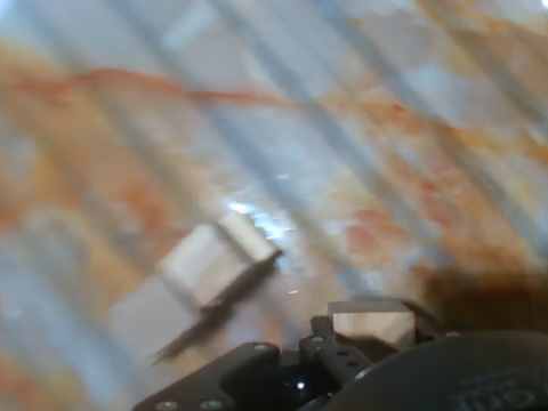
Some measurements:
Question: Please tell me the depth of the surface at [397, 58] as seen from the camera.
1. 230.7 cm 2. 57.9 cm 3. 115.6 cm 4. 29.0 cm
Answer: 4

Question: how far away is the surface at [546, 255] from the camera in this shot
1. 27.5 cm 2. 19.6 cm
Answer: 1

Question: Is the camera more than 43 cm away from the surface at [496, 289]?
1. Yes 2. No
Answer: 2

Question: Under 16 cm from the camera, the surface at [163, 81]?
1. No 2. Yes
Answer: 1

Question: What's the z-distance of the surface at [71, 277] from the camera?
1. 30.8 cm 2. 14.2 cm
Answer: 1

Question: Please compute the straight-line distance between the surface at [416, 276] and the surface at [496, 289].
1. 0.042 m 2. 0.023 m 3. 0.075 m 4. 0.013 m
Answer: 1

